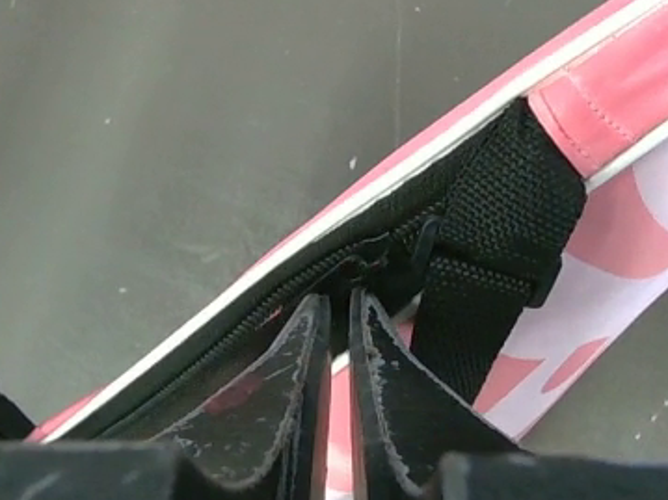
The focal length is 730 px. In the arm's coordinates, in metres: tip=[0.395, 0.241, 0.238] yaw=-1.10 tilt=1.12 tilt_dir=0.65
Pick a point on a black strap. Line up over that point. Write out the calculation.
Black strap: at (518, 196)
Where the gripper would land: (507, 345)
Offset right in the picture ≈ 0.035 m
Offset up in the picture ≈ 0.021 m
Picture right, in the arm's axes = (cos(yaw), sin(yaw)) = (cos(-1.10), sin(-1.10)) = (0.454, -0.891)
Picture up, in the arm's axes = (-sin(yaw), cos(yaw)) = (0.891, 0.454)
Move = offset right × picture right + offset up × picture up = 0.035 × (0.454, -0.891) + 0.021 × (0.891, 0.454) = (0.035, -0.022) m
New position = tip + move = (0.395, 0.241) + (0.035, -0.022) = (0.430, 0.219) m
Distance to move = √(0.035² + (-0.022)²) = 0.041 m
Lined up already (within 0.02 m)? 0.041 ≥ 0.02, so no
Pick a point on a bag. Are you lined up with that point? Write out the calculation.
Bag: at (639, 134)
Where the gripper would land: (507, 345)
Offset right in the picture ≈ 0.060 m
Offset up in the picture ≈ 0.034 m
Picture right, in the arm's axes = (cos(yaw), sin(yaw)) = (cos(-1.10), sin(-1.10)) = (0.454, -0.891)
Picture up, in the arm's axes = (-sin(yaw), cos(yaw)) = (0.891, 0.454)
Move = offset right × picture right + offset up × picture up = 0.060 × (0.454, -0.891) + 0.034 × (0.891, 0.454) = (0.058, -0.038) m
New position = tip + move = (0.395, 0.241) + (0.058, -0.038) = (0.453, 0.203) m
Distance to move = √(0.058² + (-0.038)²) = 0.069 m
Lined up (within 0.02 m)? 0.069 ≥ 0.02, so no
